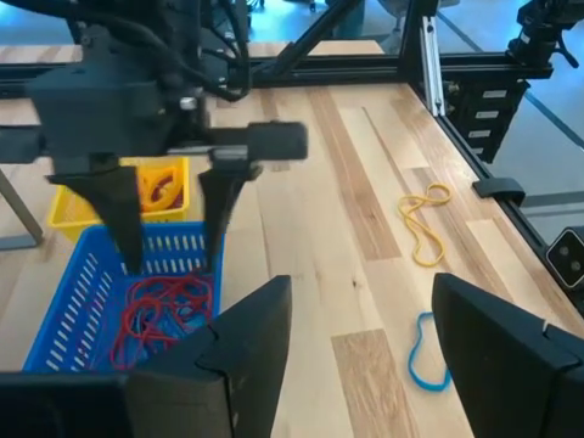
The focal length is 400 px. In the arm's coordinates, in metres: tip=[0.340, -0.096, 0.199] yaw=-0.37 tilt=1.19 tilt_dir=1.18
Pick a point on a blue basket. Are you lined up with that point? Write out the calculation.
Blue basket: at (80, 324)
Where the gripper would land if lowered vertically: below the image
Gap right in the image ≈ -0.188 m
Gap up in the image ≈ 0.099 m
Image right, in the arm's axes = (cos(yaw), sin(yaw)) = (cos(-0.37), sin(-0.37)) = (0.932, -0.362)
Image up, in the arm's axes = (-sin(yaw), cos(yaw)) = (0.362, 0.932)
Move = gap right · image right + gap up · image up = -0.188 · (0.932, -0.362) + 0.099 · (0.362, 0.932) = (-0.139, 0.160) m
Goal = tip + move = (0.340, -0.096) + (-0.139, 0.160) = (0.201, 0.064) m
Length of the move = √((-0.139)² + 0.160²) = 0.212 m
Lined up (within 0.02 m)? 0.212 ≥ 0.02, so no
